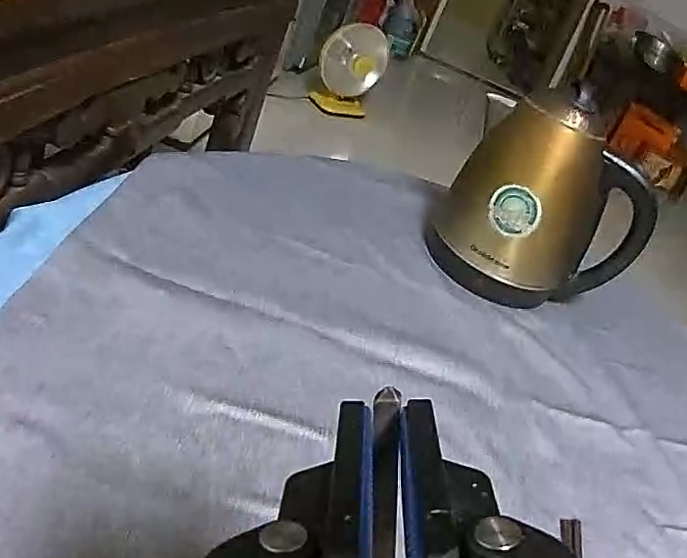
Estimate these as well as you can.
Query: What's the camera's distance to the spot at (277, 460)?
Result: Estimated at 36.1 centimetres.
Query: At what distance from the camera does the spot at (527, 228) appear?
Result: I'd say 56.0 centimetres.
Query: I need to know which of the spot at (73, 82) and the spot at (508, 262) is farther from the camera.
Result: The spot at (508, 262) is further.
Query: What depth does the camera see the spot at (595, 538) at?
Result: Its depth is about 38.0 centimetres.
